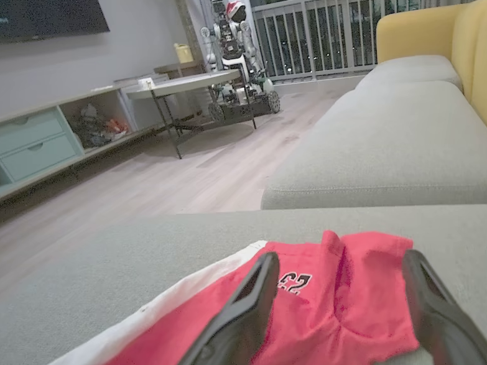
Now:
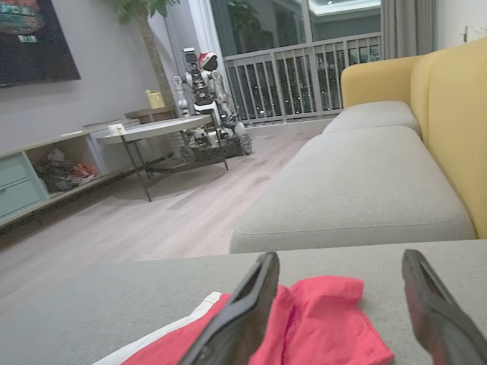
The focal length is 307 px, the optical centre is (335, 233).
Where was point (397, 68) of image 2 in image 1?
[438, 18]
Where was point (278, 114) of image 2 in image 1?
[307, 70]
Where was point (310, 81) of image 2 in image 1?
[342, 34]
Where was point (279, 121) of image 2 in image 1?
[308, 78]
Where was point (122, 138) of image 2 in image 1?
[152, 93]
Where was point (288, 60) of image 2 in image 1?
[319, 10]
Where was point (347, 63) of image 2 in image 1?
[384, 13]
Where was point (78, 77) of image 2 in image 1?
[107, 29]
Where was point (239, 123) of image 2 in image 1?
[267, 79]
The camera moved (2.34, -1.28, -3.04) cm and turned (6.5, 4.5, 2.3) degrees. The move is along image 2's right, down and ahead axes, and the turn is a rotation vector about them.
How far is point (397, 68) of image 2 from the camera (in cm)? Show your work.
Same point in image 1: (438, 18)
Lens distortion: small
Corrected for the turn = (438, 18) rotated by (-6.5, -4.5, -2.3) degrees = (399, 67)
Shift in x = 399 - 397 = 2 px, too small to triangulate
Depth by eye ≈ 259.4 cm
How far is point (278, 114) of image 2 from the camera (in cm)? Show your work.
Same point in image 1: (307, 70)
Lens distortion: small
Corrected for the turn = (307, 70) rotated by (-6.5, -4.5, -2.3) degrees = (279, 112)
Shift in y = 112 - 114 = -2 px, too small to triangulate
Depth by eye ≈ 420.8 cm
